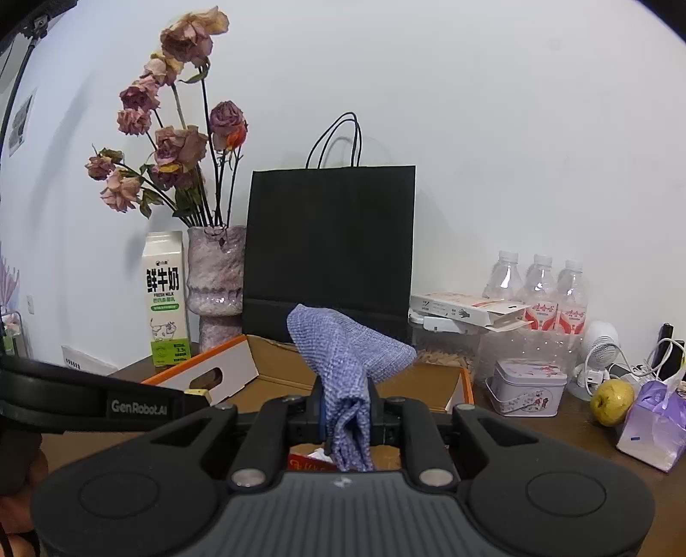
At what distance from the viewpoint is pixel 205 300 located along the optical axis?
0.485 meters

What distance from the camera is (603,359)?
1.303ft

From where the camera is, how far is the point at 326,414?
10.1 cm

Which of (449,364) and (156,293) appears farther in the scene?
(156,293)

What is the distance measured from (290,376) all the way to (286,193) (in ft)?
0.890

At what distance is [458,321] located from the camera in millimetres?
405

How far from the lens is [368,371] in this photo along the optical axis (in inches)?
5.42

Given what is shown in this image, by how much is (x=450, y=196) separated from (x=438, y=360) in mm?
266

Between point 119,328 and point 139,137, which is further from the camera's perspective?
point 119,328

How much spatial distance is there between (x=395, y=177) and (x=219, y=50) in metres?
0.571

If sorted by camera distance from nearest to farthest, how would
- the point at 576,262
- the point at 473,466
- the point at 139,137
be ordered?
the point at 473,466 < the point at 576,262 < the point at 139,137

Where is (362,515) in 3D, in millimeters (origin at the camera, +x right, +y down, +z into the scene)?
(3, 35, 46)

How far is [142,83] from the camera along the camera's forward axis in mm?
302

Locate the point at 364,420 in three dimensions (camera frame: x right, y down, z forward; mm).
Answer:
(7, 35, 97)

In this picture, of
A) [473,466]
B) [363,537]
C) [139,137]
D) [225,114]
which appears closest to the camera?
[363,537]

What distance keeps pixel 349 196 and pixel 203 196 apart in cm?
24.5

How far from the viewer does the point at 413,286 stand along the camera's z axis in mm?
529

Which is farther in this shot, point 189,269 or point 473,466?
point 189,269

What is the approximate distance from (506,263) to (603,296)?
21.9 centimetres

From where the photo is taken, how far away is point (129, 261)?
2.247 feet

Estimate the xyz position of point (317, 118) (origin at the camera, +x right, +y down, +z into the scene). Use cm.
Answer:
(-4.9, -34.8, 50.6)

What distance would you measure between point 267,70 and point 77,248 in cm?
80.0

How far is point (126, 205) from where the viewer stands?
406mm
